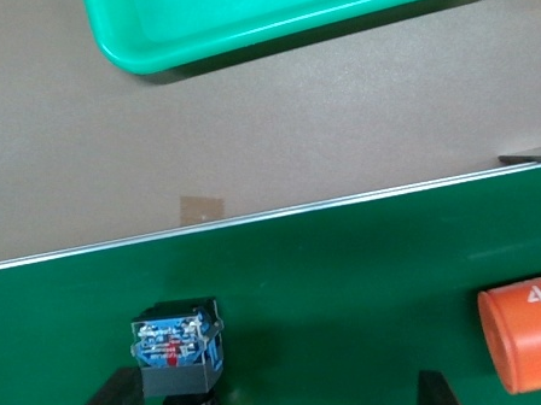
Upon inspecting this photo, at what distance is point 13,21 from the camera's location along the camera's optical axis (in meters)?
0.319

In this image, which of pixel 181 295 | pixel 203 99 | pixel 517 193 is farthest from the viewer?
pixel 203 99

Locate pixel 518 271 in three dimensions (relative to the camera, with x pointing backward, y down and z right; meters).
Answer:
(-0.213, 0.033, 0.119)

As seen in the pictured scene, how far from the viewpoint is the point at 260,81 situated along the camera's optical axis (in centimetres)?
29.4

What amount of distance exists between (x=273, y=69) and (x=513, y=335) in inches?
7.90

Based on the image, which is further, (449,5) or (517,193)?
(449,5)

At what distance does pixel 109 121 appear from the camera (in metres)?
0.315

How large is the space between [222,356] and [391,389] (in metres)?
0.087

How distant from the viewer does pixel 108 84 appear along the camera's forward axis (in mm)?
312

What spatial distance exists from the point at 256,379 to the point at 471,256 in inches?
4.96

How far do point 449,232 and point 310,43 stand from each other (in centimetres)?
14.4

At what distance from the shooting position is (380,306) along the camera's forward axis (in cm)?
22.7

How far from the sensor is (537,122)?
0.265 metres

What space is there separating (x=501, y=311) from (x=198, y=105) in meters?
0.212

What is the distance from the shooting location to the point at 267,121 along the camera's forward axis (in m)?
0.296

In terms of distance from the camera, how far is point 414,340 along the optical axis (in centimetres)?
22.5

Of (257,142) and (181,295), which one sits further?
(257,142)

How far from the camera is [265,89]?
294 millimetres

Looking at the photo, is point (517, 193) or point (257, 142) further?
point (257, 142)

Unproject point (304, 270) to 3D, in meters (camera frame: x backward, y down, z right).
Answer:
(-0.232, 0.034, 0.017)

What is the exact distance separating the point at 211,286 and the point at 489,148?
0.182 metres

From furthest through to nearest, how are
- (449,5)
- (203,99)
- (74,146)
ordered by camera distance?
(74,146), (203,99), (449,5)

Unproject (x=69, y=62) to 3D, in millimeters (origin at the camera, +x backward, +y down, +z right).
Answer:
(-315, -91, -129)
